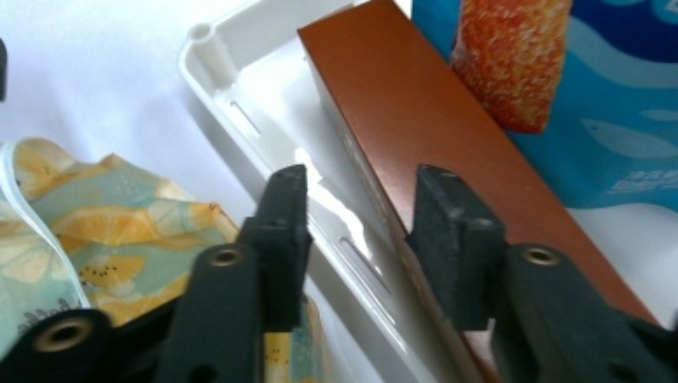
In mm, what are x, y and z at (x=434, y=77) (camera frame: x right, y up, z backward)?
(39, 47, -155)

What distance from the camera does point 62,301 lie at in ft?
0.384

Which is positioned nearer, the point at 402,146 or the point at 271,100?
the point at 402,146

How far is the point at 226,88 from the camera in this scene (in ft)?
0.788

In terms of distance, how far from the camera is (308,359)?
12.3cm

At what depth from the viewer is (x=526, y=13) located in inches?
4.77

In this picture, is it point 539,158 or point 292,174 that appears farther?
point 539,158

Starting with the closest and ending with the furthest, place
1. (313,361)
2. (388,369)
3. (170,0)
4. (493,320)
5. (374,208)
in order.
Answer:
(493,320) → (313,361) → (388,369) → (374,208) → (170,0)

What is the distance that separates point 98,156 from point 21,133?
0.224ft

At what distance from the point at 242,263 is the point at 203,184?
0.508ft

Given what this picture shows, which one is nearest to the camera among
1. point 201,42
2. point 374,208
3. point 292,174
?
point 292,174

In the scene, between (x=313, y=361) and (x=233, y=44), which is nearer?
(x=313, y=361)

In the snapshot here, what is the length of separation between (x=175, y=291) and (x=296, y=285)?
0.096 metres

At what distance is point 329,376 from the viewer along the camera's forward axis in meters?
0.155

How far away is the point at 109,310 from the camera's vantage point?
0.115m

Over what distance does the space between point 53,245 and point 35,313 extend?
20 mm

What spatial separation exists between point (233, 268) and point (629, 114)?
13.1 centimetres

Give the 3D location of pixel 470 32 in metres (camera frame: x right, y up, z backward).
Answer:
(0.051, 0.062, -0.146)

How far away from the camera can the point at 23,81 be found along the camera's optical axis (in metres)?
0.276

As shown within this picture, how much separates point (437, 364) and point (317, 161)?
0.369 ft

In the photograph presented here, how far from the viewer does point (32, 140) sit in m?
0.122

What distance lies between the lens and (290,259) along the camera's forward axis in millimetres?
74

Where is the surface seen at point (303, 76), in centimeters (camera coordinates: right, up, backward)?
(-2.2, 7.2, -23.7)
